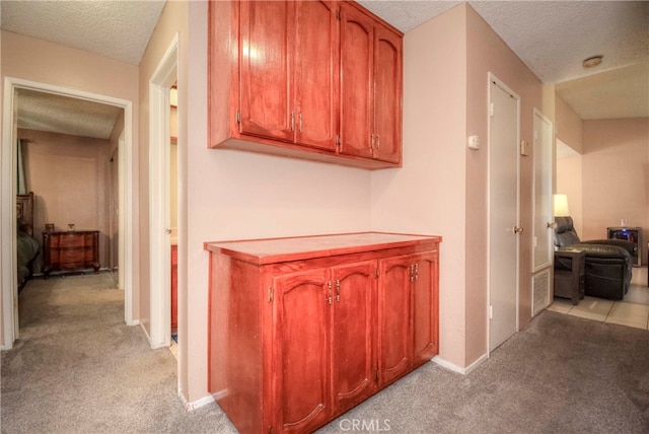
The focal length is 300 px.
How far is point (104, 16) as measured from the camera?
7.07ft

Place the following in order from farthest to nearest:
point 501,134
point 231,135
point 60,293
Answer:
point 60,293, point 501,134, point 231,135

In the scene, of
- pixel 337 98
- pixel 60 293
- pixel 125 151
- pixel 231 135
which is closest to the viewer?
pixel 231 135

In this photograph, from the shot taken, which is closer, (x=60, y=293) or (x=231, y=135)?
(x=231, y=135)

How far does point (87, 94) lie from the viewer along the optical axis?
2.62 metres

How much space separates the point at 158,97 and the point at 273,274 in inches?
76.0

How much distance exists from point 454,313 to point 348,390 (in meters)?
0.94

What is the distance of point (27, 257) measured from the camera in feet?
13.4

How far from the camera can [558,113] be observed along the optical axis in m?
4.64

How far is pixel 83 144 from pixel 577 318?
767cm

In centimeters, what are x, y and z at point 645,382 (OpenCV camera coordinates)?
(197, 102, 186)

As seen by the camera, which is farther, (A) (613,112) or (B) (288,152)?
(A) (613,112)

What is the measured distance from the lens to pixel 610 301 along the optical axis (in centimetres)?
351

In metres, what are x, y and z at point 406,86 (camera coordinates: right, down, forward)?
(0.62, -0.98, 2.30)

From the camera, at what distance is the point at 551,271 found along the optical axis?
339 cm

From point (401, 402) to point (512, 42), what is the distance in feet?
8.96

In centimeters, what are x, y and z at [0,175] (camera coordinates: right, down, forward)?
(-248, -31, 233)

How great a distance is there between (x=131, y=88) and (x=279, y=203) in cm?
203

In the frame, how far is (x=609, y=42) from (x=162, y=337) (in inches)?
168

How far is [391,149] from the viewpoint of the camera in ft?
7.23

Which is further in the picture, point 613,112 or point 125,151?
point 613,112

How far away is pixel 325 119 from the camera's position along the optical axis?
5.81 ft

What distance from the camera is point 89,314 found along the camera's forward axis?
3.14 m
